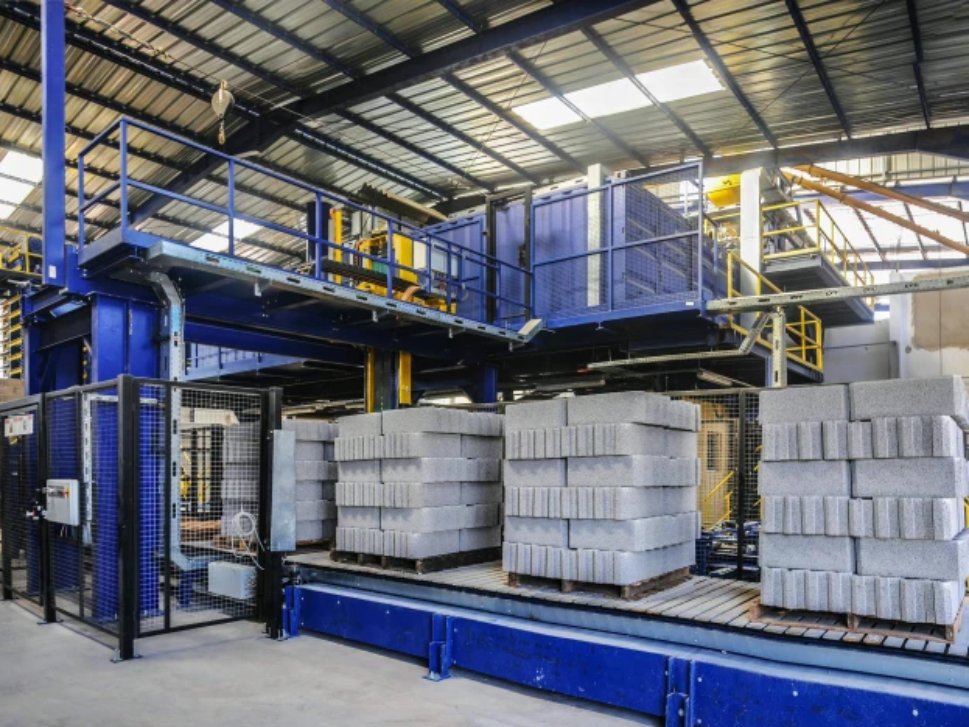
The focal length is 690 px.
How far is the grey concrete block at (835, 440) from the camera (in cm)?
482.0
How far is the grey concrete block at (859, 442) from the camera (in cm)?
475.0
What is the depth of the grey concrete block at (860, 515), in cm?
467.2
